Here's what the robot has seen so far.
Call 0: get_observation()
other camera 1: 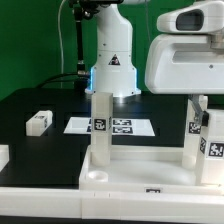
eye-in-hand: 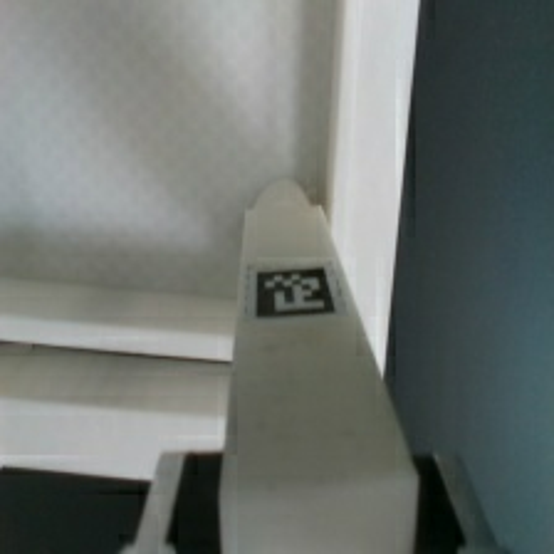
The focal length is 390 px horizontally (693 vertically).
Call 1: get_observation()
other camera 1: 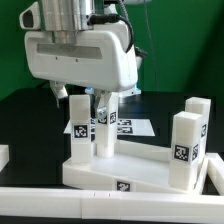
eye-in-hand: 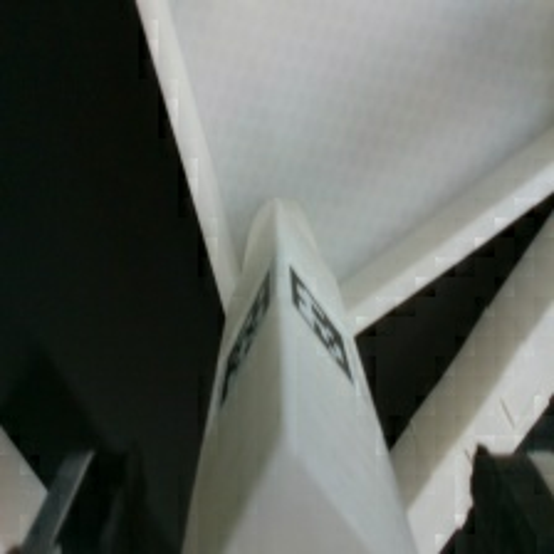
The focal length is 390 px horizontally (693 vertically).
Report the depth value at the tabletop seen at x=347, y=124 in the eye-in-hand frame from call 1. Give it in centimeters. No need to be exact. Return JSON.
{"result_cm": 18}
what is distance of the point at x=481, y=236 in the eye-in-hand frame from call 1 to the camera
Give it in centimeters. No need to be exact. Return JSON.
{"result_cm": 17}
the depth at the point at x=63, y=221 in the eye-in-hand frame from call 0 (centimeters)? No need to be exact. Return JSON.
{"result_cm": 19}
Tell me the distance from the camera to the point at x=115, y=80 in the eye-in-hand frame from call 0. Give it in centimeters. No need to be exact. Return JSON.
{"result_cm": 18}
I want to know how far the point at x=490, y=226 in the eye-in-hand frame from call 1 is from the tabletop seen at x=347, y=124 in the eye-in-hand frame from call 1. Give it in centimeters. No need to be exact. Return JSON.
{"result_cm": 7}
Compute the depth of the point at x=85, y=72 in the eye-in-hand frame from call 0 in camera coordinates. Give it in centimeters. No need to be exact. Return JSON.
{"result_cm": 17}
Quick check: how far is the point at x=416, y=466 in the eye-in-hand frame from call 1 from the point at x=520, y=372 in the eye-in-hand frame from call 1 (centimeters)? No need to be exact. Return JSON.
{"result_cm": 5}
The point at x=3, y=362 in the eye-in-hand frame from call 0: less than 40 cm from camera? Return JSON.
{"result": true}
